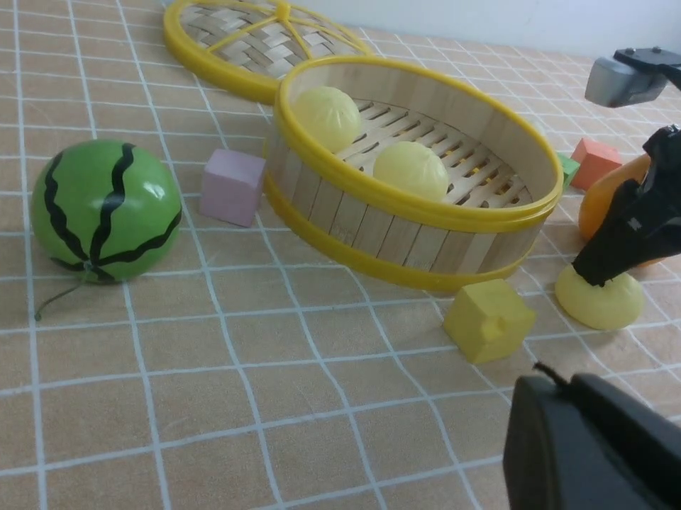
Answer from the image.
Which one is more distant from the lens: the spot at pixel (351,252) or the spot at pixel (484,433)? the spot at pixel (351,252)
Distance, the spot at pixel (331,108) to the spot at pixel (323,227)? In mm, please. 96 mm
Checking: how far is the spot at pixel (250,103) from my camera right now? In mm, please. 566 mm
Find the distance between the spot at pixel (331,108) and the camera. In mm, please. 462 mm
How far is the spot at pixel (323,227) from me, looking through this camera? In mm, please. 423 mm
Find the depth of the spot at pixel (453,342). In mm, please. 397 mm
